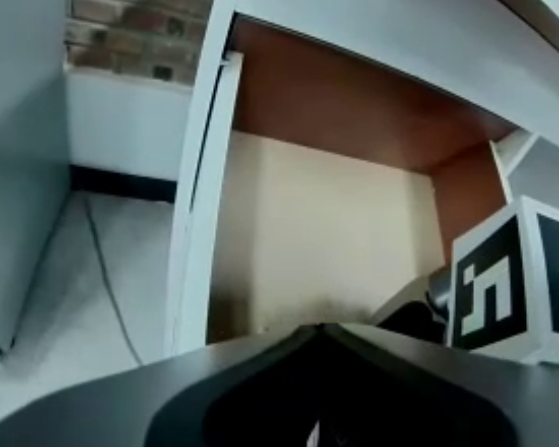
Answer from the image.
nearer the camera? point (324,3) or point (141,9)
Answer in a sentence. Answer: Of point (141,9) and point (324,3), the one nearer the lens is point (324,3).
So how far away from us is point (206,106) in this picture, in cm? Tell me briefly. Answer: Judging by eye, point (206,106) is 20.0 centimeters from the camera.
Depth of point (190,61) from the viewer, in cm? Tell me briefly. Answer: Point (190,61) lies at roughly 65.8 centimeters from the camera.
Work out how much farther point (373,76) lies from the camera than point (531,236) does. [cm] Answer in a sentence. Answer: The additional distance from the camera to point (373,76), beyond point (531,236), is 12.2 centimeters.
